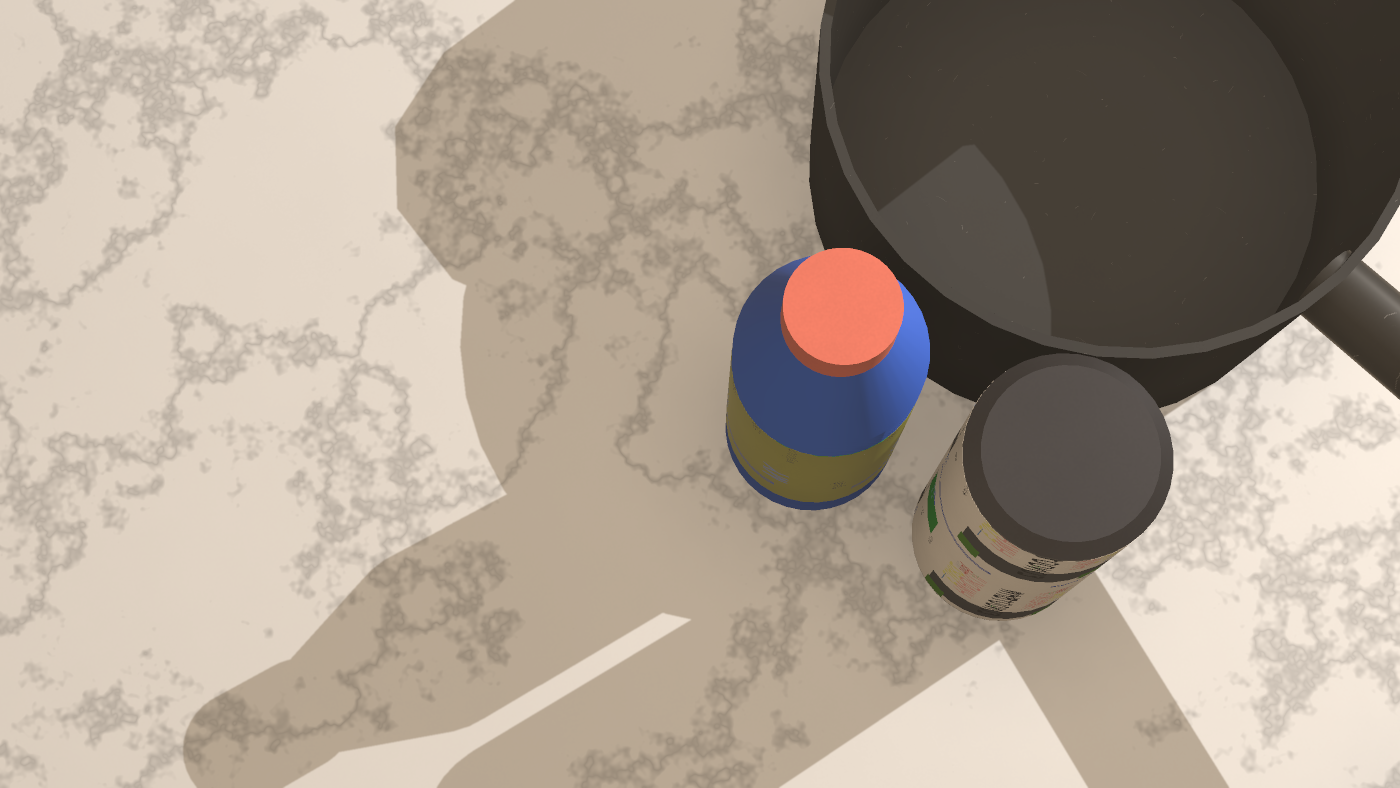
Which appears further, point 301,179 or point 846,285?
point 301,179

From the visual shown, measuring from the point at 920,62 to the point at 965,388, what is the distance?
0.362 ft

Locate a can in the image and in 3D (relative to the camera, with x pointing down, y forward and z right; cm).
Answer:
(1042, 486), at (2.3, 54.7, 8.5)

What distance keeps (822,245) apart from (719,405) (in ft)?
0.202

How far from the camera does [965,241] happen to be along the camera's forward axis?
696 mm

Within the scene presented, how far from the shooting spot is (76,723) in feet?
2.181

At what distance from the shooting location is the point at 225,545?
0.677 meters

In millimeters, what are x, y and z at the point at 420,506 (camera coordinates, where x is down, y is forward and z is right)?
(35, 680, -86)

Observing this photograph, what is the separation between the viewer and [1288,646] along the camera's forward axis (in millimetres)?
673

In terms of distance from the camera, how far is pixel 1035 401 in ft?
1.810

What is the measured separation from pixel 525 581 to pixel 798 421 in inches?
5.37

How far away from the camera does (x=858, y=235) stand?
62.9 centimetres

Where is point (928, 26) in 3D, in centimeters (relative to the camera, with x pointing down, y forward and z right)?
(-11.9, 71.2, 7.4)

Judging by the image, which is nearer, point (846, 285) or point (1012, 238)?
point (846, 285)

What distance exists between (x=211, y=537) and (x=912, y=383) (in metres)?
0.233

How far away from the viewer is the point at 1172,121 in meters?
0.705

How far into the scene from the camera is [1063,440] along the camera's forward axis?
549 mm
